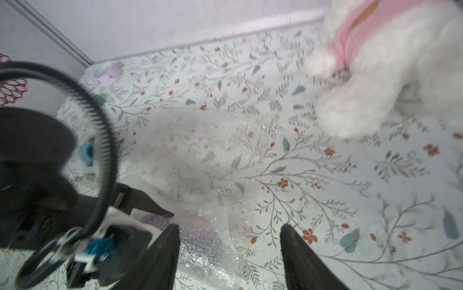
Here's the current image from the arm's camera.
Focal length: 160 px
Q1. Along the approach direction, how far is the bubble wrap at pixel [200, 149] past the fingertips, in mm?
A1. 240 mm.

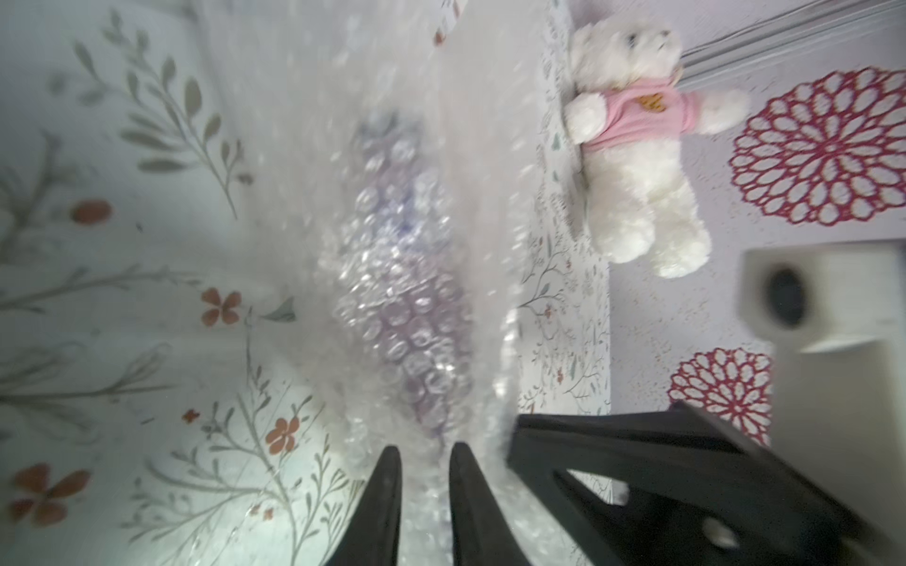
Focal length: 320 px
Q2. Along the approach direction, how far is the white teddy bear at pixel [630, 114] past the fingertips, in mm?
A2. 355 mm.

